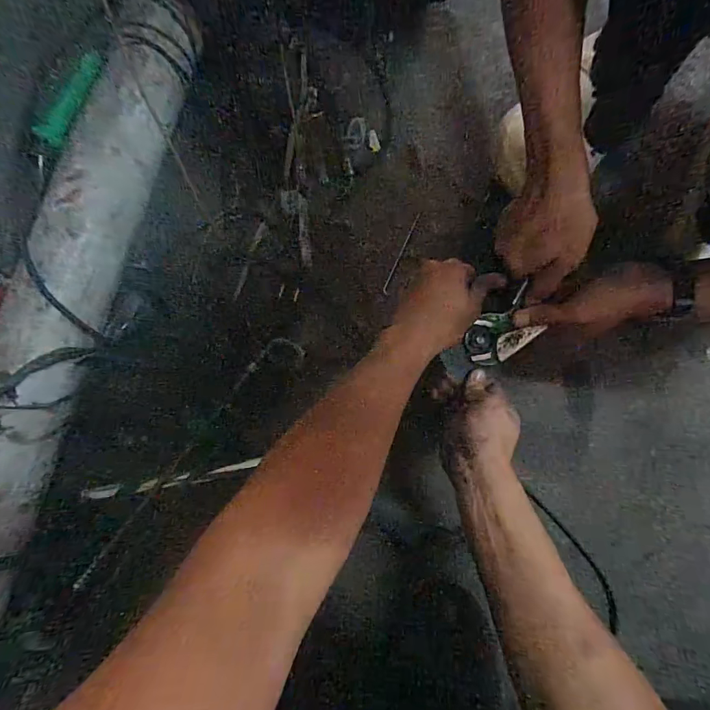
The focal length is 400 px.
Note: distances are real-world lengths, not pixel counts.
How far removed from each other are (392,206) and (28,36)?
1.255ft

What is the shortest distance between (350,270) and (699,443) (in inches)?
19.61

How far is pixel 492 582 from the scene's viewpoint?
0.34m

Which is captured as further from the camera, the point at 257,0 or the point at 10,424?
the point at 257,0

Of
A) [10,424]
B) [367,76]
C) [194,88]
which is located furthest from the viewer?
[367,76]

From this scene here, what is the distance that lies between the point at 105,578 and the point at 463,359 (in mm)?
438

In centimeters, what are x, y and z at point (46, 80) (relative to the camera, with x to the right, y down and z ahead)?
(-28.9, -25.7, 37.9)

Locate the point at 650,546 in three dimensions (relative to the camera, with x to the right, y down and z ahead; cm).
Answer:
(36.1, 23.4, 49.4)

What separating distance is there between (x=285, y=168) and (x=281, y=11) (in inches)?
6.86

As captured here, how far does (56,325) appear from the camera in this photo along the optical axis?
1.270 ft

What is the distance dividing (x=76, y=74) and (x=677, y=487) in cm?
81.7

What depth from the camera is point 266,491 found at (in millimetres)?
240

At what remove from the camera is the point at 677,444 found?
0.52 metres

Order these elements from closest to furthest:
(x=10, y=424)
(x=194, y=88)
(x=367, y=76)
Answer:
(x=10, y=424)
(x=194, y=88)
(x=367, y=76)

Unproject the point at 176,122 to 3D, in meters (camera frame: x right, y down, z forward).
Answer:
(-0.200, -0.261, 0.454)

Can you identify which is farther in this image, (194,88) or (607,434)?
(607,434)

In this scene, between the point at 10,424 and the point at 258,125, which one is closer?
the point at 10,424

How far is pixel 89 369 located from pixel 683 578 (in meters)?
0.71

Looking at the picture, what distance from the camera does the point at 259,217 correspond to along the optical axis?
500mm

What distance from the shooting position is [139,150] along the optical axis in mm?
427

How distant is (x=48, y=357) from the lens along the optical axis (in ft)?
1.25

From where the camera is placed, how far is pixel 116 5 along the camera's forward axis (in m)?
0.40

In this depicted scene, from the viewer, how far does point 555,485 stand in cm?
50.5
